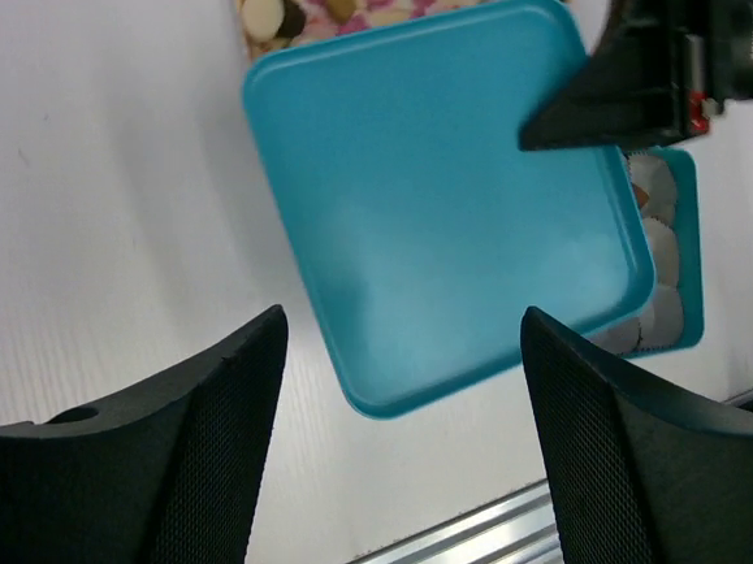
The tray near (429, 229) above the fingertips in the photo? Yep.
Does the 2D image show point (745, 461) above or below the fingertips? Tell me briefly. Point (745, 461) appears below the fingertips in the 2D image.
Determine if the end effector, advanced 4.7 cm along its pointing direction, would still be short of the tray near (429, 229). Yep.
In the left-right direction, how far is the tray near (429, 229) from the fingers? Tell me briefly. That's 1.2 cm right.
